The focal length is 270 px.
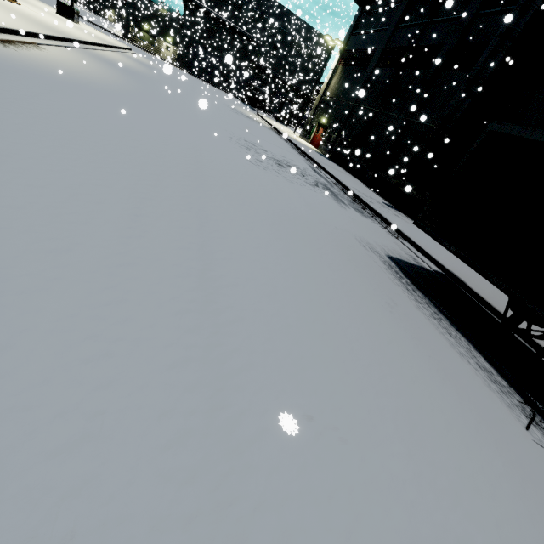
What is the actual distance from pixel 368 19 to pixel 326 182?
75.4 feet

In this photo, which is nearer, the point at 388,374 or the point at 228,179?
the point at 388,374

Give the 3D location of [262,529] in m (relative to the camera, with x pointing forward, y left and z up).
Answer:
(1.75, 0.06, -1.66)

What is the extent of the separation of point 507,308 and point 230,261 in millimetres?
5538

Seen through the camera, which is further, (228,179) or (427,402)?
(228,179)

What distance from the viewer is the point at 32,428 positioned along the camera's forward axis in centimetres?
166

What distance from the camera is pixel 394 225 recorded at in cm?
694

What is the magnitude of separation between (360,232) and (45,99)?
9.25 meters

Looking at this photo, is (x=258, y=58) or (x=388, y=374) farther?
(x=258, y=58)

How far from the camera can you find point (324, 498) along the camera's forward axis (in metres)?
2.06

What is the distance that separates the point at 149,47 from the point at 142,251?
57.6m

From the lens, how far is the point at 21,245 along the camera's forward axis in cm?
271

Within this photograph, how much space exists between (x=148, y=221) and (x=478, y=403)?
560cm

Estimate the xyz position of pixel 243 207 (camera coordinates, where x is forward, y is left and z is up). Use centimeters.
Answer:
(630, 66, 149)

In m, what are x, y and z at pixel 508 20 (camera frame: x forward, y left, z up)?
(6.92, -6.02, 6.39)

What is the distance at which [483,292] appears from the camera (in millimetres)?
8797

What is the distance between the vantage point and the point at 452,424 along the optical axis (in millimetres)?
3383

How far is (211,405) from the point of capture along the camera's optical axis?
2256mm

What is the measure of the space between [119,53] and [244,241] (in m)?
27.3

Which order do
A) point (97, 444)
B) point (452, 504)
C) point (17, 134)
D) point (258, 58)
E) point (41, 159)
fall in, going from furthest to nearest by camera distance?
point (258, 58), point (17, 134), point (41, 159), point (452, 504), point (97, 444)

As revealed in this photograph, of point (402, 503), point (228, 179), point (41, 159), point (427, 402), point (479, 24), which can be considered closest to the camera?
point (402, 503)

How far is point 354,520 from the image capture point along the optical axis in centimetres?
203

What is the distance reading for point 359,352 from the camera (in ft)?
12.2
